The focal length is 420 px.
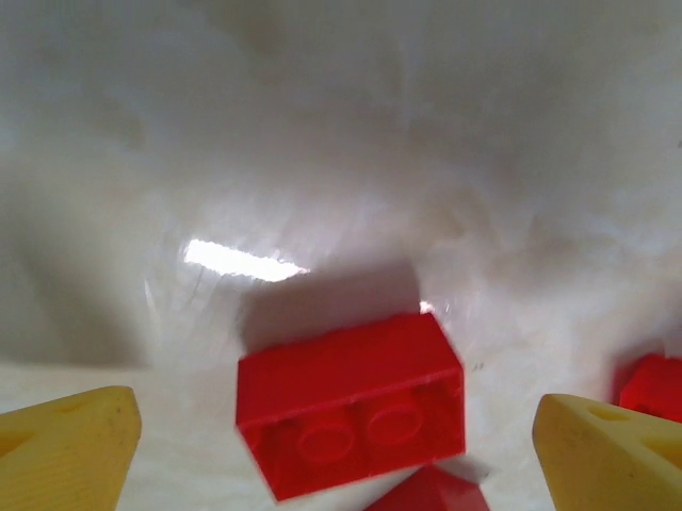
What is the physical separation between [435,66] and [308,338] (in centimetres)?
6.7

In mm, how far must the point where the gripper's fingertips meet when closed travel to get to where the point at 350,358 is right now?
12

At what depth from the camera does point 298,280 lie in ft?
0.314

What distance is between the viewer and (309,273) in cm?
9.5

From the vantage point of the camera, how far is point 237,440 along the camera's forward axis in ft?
0.400

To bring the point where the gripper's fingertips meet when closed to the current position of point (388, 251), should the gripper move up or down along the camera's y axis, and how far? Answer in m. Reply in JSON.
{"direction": "up", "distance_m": 0.036}

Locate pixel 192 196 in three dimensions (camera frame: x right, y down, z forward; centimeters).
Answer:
(-2.8, -1.2, 8.1)

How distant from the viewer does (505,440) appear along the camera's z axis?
14.4 centimetres

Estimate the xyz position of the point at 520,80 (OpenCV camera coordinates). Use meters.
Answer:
(0.036, -0.034, 0.079)

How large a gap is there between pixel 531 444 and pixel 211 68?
155 mm

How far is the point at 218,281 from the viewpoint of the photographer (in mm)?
92

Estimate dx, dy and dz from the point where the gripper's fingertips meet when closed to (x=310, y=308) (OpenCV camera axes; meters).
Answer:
(-0.006, -0.023, 0.007)

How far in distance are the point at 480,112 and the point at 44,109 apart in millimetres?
78

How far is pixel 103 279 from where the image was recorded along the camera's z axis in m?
0.088

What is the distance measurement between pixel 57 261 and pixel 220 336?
38 mm

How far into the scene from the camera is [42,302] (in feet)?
0.290

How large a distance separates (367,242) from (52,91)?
6.4 centimetres

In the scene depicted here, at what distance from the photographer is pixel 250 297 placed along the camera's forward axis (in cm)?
9.6

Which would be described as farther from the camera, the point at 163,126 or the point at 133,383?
the point at 133,383

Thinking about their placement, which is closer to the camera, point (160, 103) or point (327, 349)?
point (160, 103)

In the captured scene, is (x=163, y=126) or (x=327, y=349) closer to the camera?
(x=163, y=126)

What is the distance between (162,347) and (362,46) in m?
0.079

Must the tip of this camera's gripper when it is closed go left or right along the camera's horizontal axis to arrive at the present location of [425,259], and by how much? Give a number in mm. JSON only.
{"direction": "right", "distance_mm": 21}

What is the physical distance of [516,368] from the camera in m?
0.125

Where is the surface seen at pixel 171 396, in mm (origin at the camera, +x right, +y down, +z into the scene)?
(-42, 36, 109)
